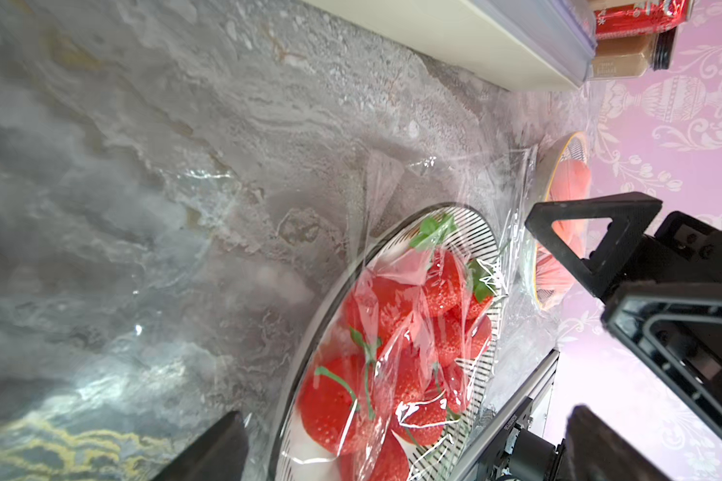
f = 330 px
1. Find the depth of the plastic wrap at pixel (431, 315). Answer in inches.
7.2
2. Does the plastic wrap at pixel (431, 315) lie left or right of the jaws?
right
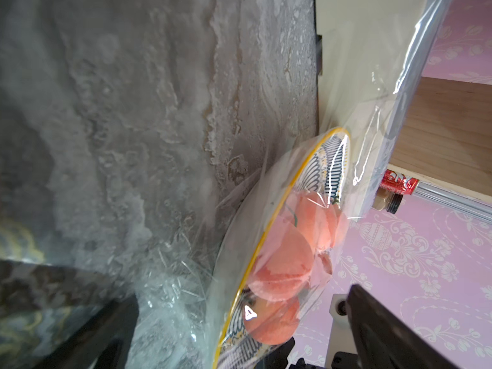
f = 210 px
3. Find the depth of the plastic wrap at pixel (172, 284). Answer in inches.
4.6
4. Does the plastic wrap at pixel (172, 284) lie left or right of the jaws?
left
